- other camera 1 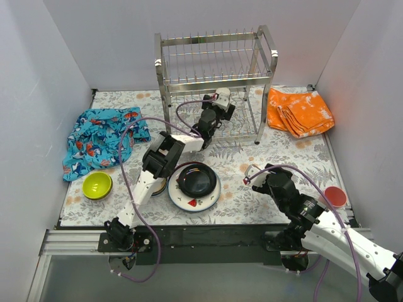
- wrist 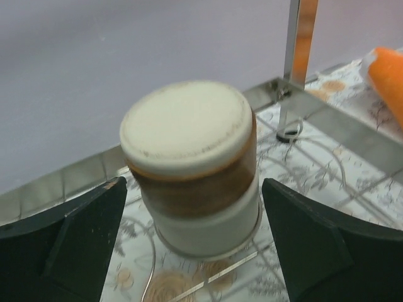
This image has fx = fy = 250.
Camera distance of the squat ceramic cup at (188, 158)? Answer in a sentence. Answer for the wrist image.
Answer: The z-distance from the camera to the squat ceramic cup at (188, 158) is 9.6 cm.
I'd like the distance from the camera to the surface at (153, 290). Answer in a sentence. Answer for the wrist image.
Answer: The camera sees the surface at (153, 290) at a depth of 19.1 cm.
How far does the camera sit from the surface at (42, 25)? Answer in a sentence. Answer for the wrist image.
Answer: The surface at (42, 25) is at a depth of 23.0 cm.
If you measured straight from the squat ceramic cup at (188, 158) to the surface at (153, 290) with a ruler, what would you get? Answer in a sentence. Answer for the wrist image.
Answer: The straight-line distance between the squat ceramic cup at (188, 158) and the surface at (153, 290) is 14.4 cm.
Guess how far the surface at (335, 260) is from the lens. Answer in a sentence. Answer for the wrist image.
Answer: The picture puts the surface at (335, 260) at a depth of 7.3 cm.
